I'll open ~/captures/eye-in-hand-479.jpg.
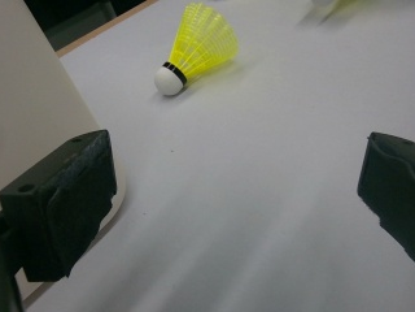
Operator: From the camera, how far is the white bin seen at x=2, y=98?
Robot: approximately 12.2 centimeters
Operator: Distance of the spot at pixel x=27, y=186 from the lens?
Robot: approximately 6.7 centimeters
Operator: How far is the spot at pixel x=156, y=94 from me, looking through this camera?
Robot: approximately 27.7 centimeters
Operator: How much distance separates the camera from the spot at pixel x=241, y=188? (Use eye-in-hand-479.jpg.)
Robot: approximately 17.4 centimeters
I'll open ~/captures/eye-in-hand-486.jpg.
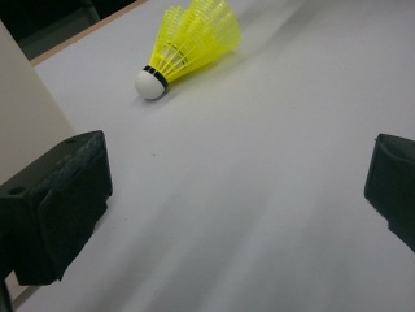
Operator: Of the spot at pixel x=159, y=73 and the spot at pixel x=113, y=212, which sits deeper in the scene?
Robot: the spot at pixel x=159, y=73
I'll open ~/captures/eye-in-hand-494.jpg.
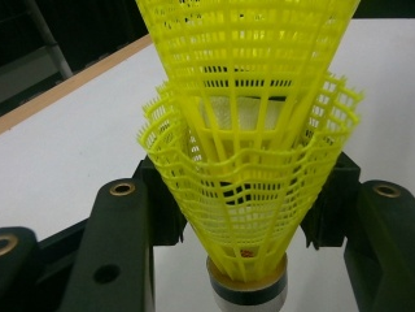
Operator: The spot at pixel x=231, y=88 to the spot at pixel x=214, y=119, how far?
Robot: approximately 0.9 centimeters
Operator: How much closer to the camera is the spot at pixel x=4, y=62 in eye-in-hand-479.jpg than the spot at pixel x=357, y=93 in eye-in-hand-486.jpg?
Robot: 8.9 centimeters
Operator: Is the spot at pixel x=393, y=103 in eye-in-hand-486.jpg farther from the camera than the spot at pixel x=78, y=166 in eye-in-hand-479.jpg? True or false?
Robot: true
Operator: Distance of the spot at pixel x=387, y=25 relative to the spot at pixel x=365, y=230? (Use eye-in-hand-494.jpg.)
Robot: approximately 46.2 centimeters
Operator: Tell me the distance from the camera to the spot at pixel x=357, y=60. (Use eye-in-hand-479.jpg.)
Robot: approximately 24.1 centimeters
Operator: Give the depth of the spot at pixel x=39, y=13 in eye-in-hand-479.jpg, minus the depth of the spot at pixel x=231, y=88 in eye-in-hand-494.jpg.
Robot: 144.7 centimeters
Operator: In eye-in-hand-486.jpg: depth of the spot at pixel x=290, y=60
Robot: approximately 26.4 centimeters
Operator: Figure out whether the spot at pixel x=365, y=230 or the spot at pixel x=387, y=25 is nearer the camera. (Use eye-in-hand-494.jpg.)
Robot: the spot at pixel x=365, y=230
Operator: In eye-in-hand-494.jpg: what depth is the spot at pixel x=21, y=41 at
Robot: approximately 149.7 centimeters
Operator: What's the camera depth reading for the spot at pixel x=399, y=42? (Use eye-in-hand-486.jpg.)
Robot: approximately 24.7 centimeters
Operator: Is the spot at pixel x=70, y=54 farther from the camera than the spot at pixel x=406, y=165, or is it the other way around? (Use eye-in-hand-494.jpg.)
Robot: the spot at pixel x=70, y=54
